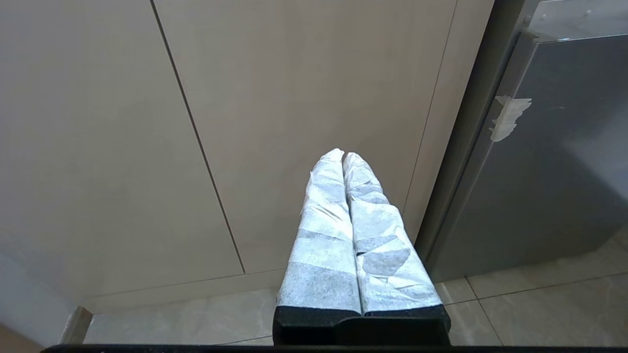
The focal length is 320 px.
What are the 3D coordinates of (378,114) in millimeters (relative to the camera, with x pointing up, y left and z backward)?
(129, -123, -615)

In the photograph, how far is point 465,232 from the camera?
0.84m

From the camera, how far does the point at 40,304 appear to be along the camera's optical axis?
2.556 ft

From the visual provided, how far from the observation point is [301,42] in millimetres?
492

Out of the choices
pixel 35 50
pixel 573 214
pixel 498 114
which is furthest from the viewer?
pixel 573 214

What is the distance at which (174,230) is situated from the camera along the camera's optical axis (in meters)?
0.74

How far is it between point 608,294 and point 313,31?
126.3 centimetres

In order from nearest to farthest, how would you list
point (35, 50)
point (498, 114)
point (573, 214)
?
1. point (35, 50)
2. point (498, 114)
3. point (573, 214)

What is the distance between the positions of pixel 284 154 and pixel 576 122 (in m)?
0.56

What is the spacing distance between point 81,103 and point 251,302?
74.3cm

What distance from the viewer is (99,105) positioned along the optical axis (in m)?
0.50

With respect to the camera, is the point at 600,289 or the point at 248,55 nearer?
the point at 248,55

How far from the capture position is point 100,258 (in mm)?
758

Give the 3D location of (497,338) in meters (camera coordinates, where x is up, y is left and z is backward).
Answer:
(-0.473, -0.553, -0.953)

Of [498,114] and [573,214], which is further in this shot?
[573,214]

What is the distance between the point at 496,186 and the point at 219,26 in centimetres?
64.2

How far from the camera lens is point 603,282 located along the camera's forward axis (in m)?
1.06

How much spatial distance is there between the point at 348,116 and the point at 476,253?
0.62 metres

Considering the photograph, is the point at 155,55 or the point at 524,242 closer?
the point at 155,55

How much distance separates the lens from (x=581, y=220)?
0.90 metres

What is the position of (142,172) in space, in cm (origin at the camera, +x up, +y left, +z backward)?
(1.6, 32.9, -60.7)

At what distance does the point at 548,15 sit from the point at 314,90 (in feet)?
1.28

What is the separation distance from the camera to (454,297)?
104.4cm
